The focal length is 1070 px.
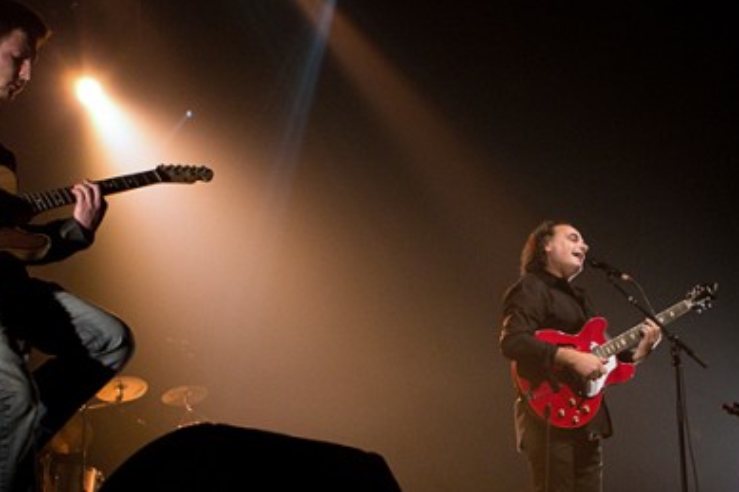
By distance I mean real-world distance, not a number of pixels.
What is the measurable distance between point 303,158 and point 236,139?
68cm

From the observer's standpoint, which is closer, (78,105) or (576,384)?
(576,384)

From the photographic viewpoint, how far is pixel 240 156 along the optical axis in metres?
10.8

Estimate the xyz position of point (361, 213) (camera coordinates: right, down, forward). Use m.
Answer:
(-0.07, -0.33, 10.89)

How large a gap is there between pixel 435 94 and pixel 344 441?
3.58 metres

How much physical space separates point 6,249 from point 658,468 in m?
7.71

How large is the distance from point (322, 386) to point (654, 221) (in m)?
3.70

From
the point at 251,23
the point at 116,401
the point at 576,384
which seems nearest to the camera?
the point at 576,384

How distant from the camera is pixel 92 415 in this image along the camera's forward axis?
30.7ft

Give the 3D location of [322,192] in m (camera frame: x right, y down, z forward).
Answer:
(-0.48, -0.54, 10.90)

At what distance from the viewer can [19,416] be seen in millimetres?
3301

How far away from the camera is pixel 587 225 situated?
410 inches

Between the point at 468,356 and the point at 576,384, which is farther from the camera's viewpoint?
the point at 468,356

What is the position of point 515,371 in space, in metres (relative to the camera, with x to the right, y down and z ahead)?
(0.86, 0.74, 6.27)

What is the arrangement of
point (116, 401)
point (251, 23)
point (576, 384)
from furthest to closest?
1. point (251, 23)
2. point (116, 401)
3. point (576, 384)

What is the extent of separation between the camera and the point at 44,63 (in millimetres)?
9567

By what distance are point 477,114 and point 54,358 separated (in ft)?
24.8

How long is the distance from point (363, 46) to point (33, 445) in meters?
7.88

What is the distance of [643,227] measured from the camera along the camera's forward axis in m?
10.3

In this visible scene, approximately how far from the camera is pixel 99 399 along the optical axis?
8644mm

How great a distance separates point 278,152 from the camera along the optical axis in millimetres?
10892

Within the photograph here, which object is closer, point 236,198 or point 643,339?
point 643,339

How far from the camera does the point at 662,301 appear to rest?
10.1 m
